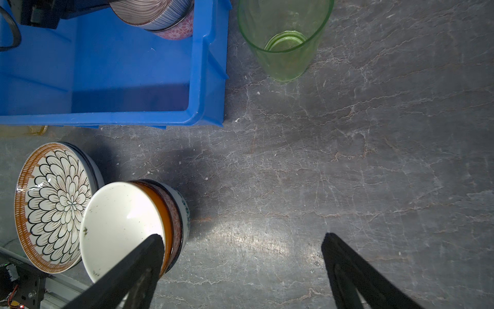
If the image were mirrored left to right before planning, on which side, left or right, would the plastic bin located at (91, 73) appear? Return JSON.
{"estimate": "right"}
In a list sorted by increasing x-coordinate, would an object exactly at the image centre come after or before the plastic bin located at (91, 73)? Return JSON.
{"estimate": "after"}
